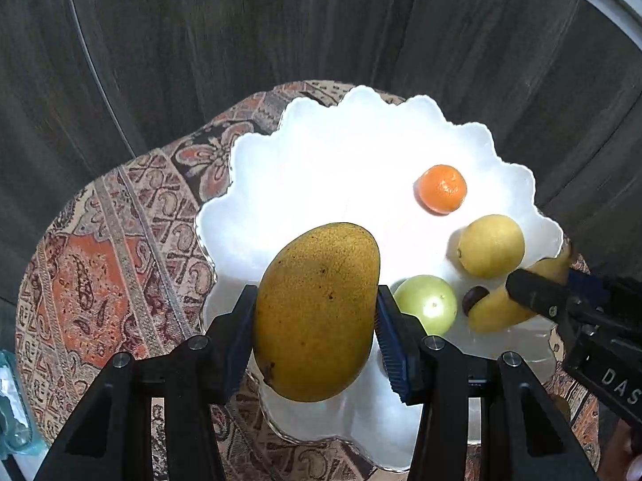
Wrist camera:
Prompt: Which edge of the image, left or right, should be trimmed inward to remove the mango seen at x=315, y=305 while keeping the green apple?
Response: left

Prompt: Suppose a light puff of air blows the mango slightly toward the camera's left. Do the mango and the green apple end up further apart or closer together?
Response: further apart

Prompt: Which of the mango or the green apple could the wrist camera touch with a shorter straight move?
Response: the mango

